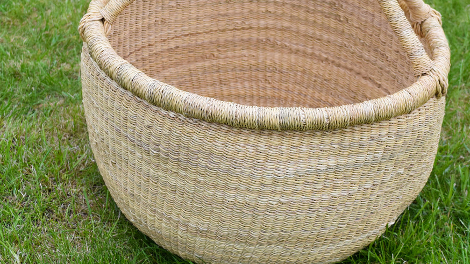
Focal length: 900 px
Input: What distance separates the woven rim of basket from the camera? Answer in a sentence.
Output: The distance from the camera to the woven rim of basket comes out to 34.4 inches.
